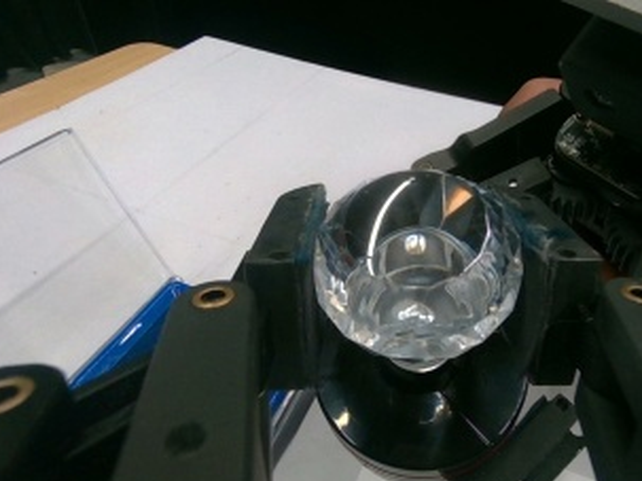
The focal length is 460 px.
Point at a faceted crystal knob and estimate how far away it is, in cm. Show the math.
Location: (416, 265)
Edge pixels: (327, 219), (509, 310)
Span in the image = √((509 − 327)² + (310 − 219)²) = 203 px
Real span ≈ 4.1 cm
Depth = focal length × real span ÷ span in the image = 460 × 4.1 ÷ 203 = 9.3 cm
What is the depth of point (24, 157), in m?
0.18
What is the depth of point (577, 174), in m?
0.14
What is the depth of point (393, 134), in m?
0.40
